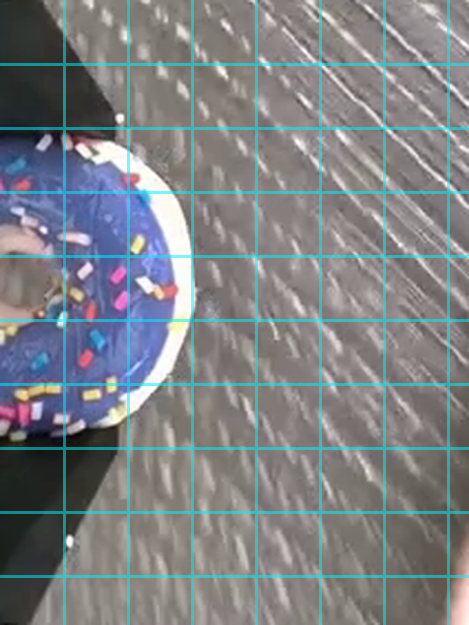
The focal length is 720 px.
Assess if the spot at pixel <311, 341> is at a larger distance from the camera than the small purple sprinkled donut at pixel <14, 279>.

yes

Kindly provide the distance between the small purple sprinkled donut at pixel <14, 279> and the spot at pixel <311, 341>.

approximately 60 millimeters

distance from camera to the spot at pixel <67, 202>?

approximately 98 millimeters

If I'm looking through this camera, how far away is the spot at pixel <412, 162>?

approximately 133 millimeters

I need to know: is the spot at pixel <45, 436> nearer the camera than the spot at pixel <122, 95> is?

yes

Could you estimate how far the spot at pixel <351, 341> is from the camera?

approximately 138 millimeters

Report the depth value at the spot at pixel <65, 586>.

approximately 145 millimeters

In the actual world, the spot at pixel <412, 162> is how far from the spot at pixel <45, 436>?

approximately 82 millimeters

